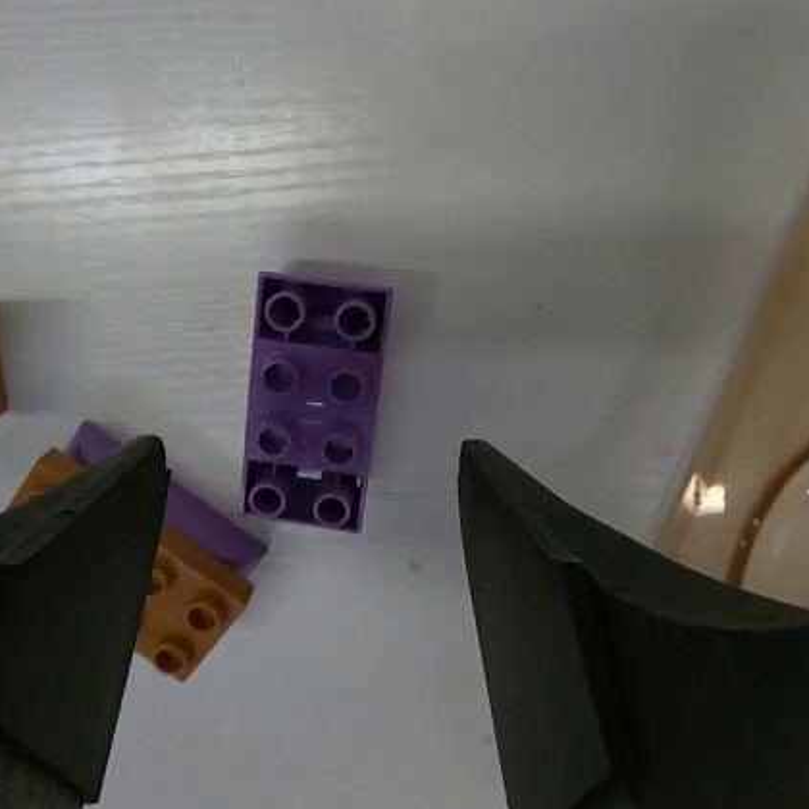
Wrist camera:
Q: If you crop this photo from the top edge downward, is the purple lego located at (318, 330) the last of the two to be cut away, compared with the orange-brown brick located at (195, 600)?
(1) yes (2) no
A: (2) no
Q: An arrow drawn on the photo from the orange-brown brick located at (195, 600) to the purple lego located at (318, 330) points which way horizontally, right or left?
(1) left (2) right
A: (2) right
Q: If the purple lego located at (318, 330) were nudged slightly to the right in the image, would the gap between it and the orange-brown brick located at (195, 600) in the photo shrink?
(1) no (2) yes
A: (1) no
